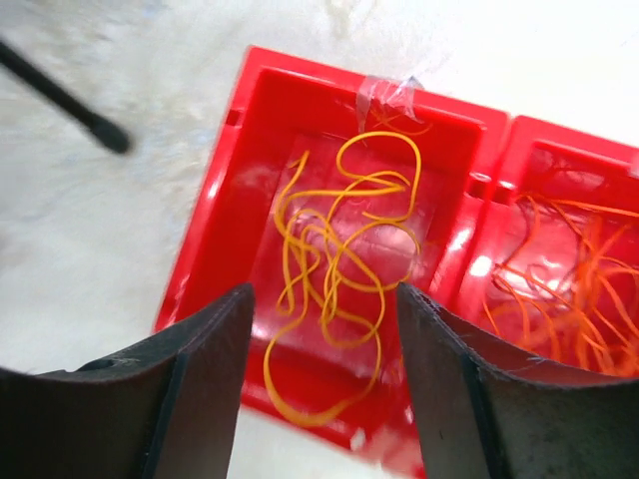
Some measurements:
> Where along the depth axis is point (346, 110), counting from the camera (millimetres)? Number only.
184
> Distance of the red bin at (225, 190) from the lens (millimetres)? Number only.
181
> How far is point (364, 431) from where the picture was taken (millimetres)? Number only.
193
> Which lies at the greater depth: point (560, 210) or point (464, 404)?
point (560, 210)
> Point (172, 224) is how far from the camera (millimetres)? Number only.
263
